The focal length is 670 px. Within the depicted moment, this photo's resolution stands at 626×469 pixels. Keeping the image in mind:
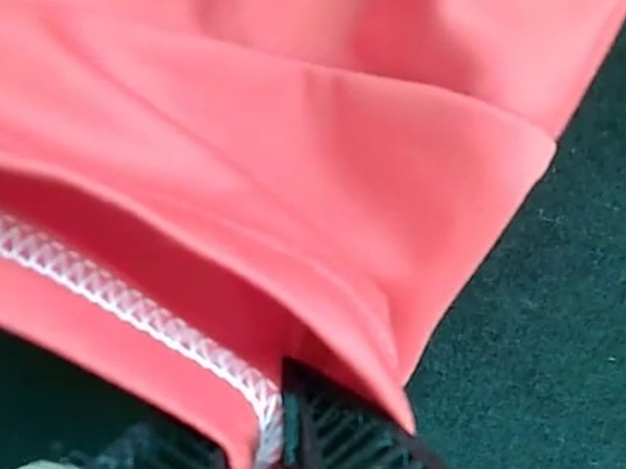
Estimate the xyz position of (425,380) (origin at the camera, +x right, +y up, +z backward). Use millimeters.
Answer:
(29, -38, -174)

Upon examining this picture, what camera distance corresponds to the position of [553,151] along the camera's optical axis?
146 millimetres

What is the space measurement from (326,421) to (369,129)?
0.215 ft

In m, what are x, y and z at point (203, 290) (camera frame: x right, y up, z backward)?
(-0.020, -0.011, -0.126)

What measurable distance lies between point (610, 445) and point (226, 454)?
4.89 inches

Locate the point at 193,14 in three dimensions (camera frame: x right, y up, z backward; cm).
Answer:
(-2.5, 4.6, -14.5)

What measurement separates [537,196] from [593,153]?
0.016 meters

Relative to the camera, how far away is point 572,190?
0.539ft

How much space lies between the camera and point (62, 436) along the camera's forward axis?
0.174 m

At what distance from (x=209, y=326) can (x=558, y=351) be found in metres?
0.097

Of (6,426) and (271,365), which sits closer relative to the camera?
(271,365)

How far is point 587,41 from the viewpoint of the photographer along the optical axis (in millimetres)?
146

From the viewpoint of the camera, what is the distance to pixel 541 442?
0.180 m

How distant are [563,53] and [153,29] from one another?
86mm

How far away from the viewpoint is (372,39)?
0.147 meters

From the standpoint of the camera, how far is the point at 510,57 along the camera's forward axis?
0.467 ft

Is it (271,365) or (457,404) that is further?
(457,404)

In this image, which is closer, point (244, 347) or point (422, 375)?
point (244, 347)

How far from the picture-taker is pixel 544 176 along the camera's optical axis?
16.3 centimetres

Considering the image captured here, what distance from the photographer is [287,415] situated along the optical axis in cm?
11.8
